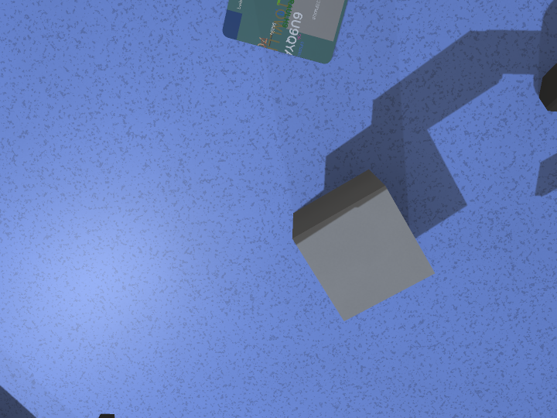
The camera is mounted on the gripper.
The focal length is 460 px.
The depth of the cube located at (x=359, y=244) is 0.196 m.
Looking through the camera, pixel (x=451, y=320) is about 0.251 m away.
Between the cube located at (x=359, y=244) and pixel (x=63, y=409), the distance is 0.209 m.
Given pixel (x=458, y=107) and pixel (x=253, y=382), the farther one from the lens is pixel (x=253, y=382).
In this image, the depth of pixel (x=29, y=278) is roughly 0.255 m.
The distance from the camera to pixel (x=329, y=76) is 0.223 m.
